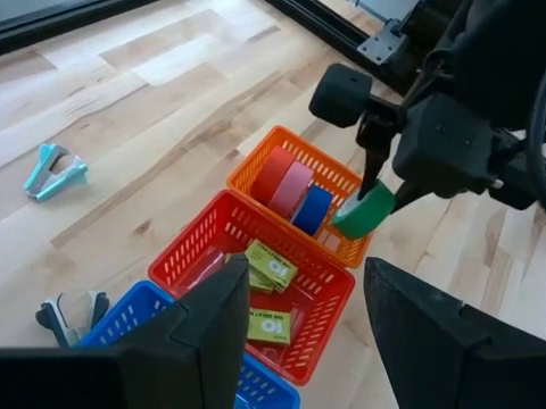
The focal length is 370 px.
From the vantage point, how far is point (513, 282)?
1.845 feet

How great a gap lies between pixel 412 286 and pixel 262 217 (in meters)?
0.30

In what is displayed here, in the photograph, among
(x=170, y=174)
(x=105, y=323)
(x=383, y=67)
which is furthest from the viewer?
(x=383, y=67)

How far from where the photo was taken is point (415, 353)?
74 mm

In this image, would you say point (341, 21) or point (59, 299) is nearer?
point (59, 299)

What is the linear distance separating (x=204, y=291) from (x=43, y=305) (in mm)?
296

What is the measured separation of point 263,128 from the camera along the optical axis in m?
0.55

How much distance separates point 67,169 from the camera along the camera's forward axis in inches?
15.21

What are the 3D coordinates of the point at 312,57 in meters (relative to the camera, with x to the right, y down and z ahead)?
(0.075, -0.281, 0.705)

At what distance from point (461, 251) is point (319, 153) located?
282 millimetres

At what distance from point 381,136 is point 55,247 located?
0.32 metres

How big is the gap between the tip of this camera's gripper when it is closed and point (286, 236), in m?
0.27

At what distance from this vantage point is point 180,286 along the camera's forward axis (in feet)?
1.23

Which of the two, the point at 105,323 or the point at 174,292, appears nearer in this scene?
the point at 105,323

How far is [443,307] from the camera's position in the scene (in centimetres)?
7.3

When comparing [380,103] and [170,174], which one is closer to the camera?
[380,103]

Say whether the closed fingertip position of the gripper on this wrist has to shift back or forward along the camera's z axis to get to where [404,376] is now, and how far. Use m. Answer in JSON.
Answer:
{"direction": "back", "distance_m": 0.029}

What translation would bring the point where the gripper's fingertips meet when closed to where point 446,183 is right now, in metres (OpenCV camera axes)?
(0.107, -0.035, 0.139)

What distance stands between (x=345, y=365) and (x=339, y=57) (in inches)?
23.15

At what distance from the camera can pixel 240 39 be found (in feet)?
2.15

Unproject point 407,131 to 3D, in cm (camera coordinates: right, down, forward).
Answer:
(9.6, -5.2, 26.1)

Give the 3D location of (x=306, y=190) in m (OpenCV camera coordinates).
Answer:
(0.038, -0.016, 0.417)

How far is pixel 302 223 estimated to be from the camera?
0.40m

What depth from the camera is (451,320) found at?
67 millimetres

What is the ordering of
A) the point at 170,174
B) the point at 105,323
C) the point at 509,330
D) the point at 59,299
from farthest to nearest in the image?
the point at 170,174 → the point at 59,299 → the point at 105,323 → the point at 509,330

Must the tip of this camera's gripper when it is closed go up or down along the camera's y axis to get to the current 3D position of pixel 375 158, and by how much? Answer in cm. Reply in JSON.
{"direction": "up", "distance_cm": 6.0}

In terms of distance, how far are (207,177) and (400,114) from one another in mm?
256
